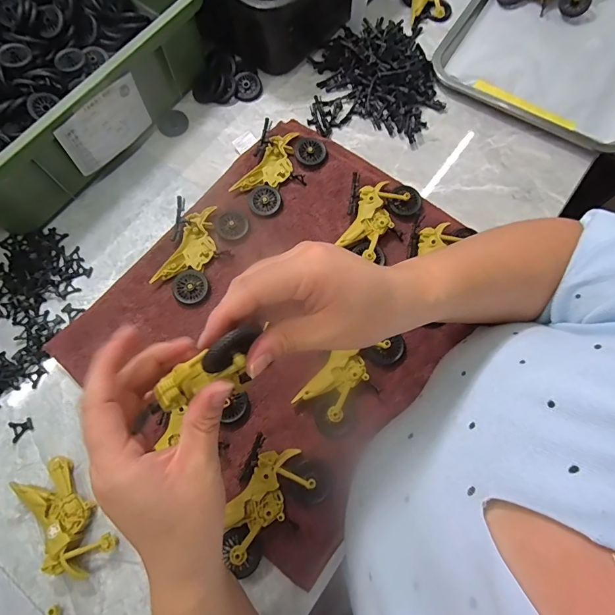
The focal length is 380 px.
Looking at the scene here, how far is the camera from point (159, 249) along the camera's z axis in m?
0.42

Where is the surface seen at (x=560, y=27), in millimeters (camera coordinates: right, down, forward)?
(349, -387, 522)

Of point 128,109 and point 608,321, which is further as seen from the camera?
point 128,109

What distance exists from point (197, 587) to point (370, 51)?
568 mm

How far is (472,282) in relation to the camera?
263 mm

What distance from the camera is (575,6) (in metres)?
0.52

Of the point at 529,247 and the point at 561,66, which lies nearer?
the point at 529,247

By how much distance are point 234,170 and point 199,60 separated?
0.546 feet

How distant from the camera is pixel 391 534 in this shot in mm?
257

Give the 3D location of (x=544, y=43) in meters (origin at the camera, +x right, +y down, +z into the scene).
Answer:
(0.324, -0.362, 0.518)

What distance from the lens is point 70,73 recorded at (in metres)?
0.48

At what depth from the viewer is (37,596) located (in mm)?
329

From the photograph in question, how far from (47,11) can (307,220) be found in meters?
0.42

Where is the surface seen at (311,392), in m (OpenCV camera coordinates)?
(0.004, 0.081, 0.362)

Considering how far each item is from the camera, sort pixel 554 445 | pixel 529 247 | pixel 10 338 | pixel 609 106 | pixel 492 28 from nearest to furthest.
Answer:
1. pixel 554 445
2. pixel 529 247
3. pixel 10 338
4. pixel 609 106
5. pixel 492 28

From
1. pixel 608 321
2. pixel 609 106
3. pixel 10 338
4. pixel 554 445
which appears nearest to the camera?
pixel 554 445

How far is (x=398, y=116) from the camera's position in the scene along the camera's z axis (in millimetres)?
477

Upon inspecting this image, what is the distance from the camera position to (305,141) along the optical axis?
0.45m

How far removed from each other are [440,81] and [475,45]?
0.302ft

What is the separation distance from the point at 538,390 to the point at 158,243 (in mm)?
384

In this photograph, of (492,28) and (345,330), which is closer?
(345,330)

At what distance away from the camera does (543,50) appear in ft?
1.68

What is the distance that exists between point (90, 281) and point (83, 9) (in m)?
0.36
